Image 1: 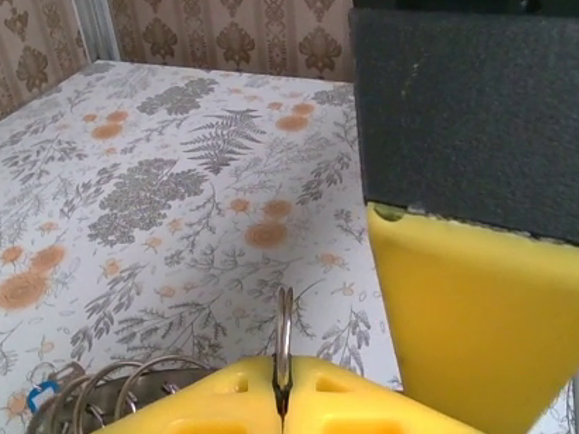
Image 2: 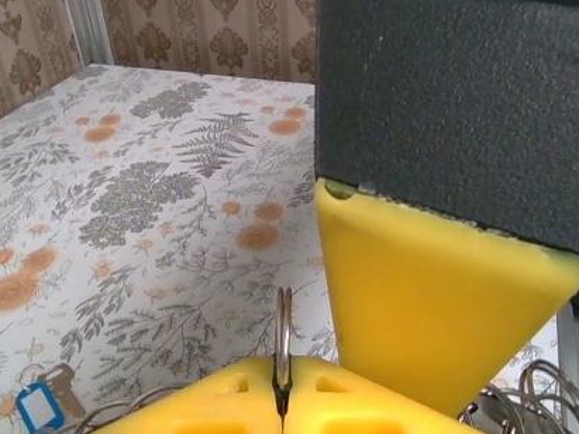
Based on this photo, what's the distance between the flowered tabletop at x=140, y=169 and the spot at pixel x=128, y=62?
approximately 417 mm
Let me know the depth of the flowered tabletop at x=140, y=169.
approximately 621 mm
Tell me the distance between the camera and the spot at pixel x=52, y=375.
approximately 397 mm
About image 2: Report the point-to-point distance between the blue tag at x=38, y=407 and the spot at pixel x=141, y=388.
approximately 69 mm
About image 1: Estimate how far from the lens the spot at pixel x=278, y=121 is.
approximately 689 mm
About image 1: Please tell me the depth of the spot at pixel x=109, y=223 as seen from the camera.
approximately 541 mm
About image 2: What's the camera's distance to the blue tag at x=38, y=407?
approximately 373 mm
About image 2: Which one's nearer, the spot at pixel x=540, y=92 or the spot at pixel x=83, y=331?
the spot at pixel x=540, y=92
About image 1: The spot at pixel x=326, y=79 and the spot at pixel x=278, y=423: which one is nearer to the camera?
the spot at pixel x=278, y=423
